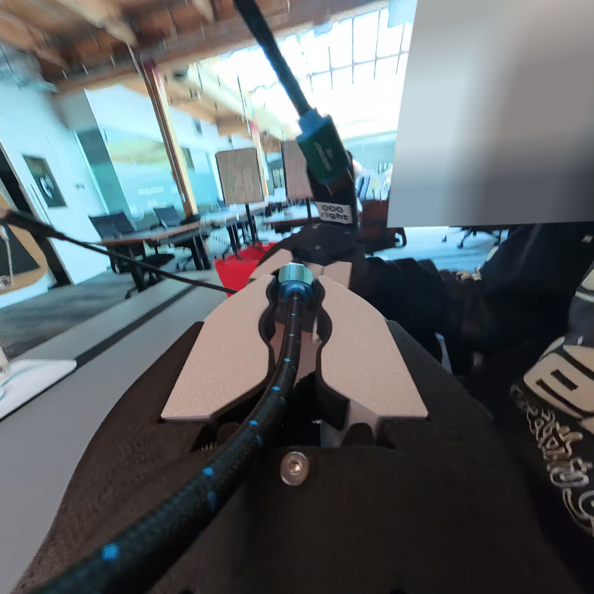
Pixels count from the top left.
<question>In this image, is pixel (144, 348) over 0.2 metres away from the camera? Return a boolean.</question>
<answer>True</answer>
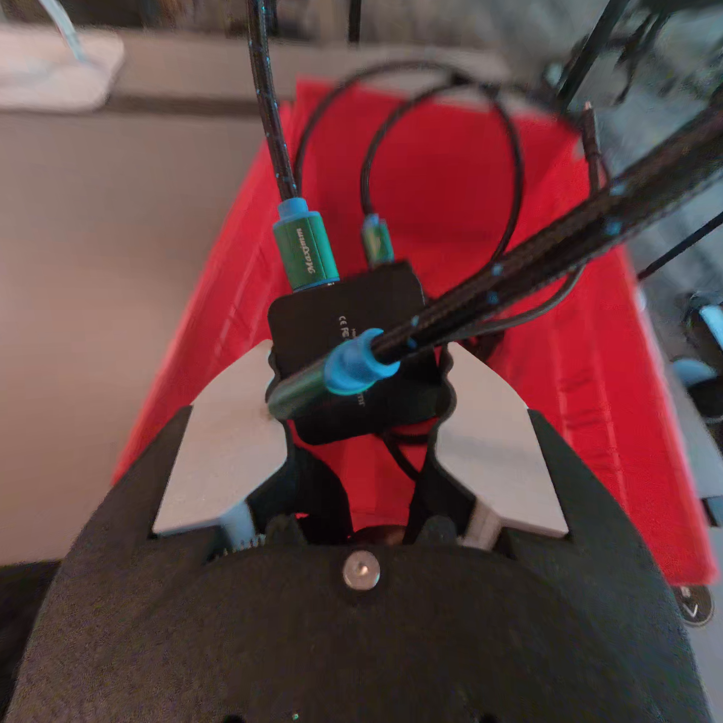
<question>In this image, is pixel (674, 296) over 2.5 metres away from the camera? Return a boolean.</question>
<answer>False</answer>
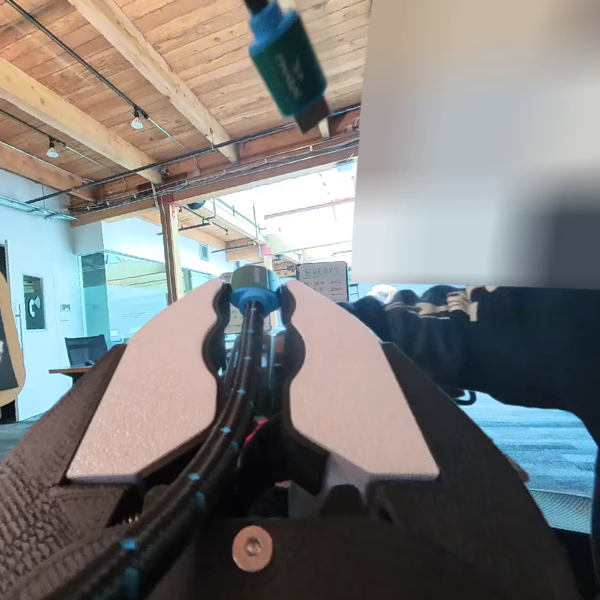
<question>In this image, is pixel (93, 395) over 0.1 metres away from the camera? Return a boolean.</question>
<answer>False</answer>
